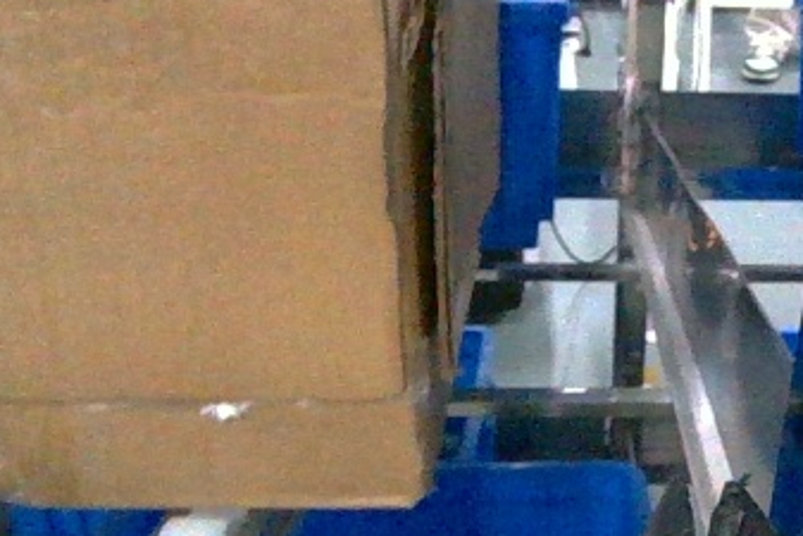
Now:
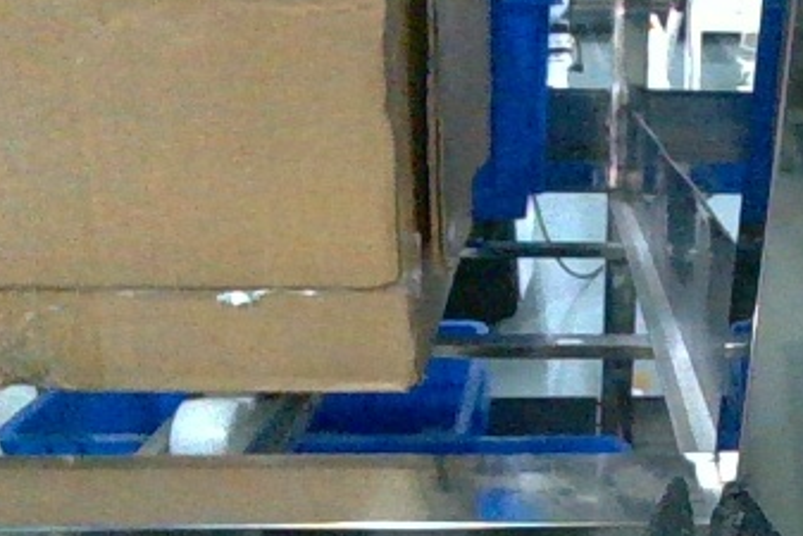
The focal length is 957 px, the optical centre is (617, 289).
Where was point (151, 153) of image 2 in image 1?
[121, 258]
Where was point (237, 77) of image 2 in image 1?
[217, 174]
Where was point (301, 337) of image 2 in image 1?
[295, 452]
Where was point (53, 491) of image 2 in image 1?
out of view
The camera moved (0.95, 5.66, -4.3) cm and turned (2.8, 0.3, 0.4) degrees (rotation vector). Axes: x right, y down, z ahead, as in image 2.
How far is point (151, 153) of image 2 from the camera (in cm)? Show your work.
In image 1: (121, 258)
Lens distortion: small
With the camera's turn undone = (121, 258) rotated by (-2.8, -0.3, -0.4) degrees = (115, 308)
Parallax in y = 308 − 153 = 155 px
Pixels from centre = 308 − 289 = 19 px
Depth = (focal length × move down − pixels from centre × move ahead) ÷ parallax = (957 × 5.66 − 19 × (-4.3)) ÷ 155 = (5416.62 − (-81.7)) ÷ 155 = 5498.32 ÷ 155 = 35.5 cm
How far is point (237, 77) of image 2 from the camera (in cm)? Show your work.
In image 1: (217, 174)
Lens distortion: small
With the camera's turn undone = (217, 174) rotated by (-2.8, -0.3, -0.4) degrees = (212, 224)
Parallax in y = 224 − 77 = 147 px
Pixels from centre = 224 − 289 = -65 px
Depth = (focal length × move down − pixels from centre × move ahead) ÷ parallax = (957 × 5.66 − (-65) × (-4.3)) ÷ 147 = (5416.62 − 279.5) ÷ 147 = 5137.12 ÷ 147 = 34.9 cm
